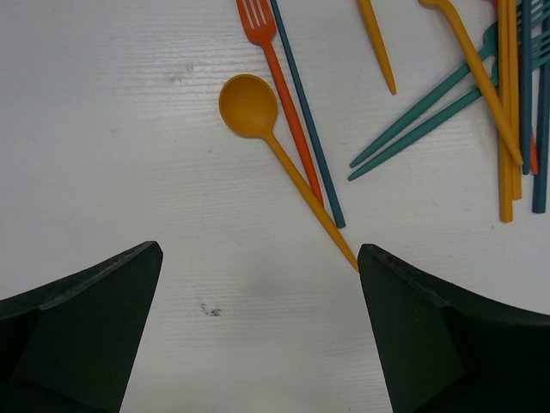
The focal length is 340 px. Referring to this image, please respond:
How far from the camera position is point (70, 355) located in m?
0.084

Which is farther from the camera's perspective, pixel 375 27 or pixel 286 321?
pixel 286 321

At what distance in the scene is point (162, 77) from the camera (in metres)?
0.250

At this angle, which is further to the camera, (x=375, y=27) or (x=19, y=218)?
(x=19, y=218)

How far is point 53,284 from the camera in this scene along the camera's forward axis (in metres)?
0.095

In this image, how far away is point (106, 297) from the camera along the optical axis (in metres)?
0.102

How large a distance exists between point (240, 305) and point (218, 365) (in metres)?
0.057

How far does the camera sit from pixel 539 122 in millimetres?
252

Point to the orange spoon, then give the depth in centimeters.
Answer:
(249, 105), 24.2 centimeters

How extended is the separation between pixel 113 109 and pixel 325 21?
17.1 cm

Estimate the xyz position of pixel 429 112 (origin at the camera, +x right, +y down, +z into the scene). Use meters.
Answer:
(0.119, -0.075, 0.251)

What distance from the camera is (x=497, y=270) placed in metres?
0.268

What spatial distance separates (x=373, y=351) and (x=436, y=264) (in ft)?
0.290

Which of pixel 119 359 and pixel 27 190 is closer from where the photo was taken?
pixel 119 359

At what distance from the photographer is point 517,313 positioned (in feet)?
0.237

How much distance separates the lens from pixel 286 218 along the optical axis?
0.264 m

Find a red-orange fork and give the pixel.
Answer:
(264, 30)

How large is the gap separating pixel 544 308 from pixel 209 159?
0.973ft

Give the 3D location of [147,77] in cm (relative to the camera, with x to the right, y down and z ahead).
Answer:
(-9.3, -10.1, 25.0)
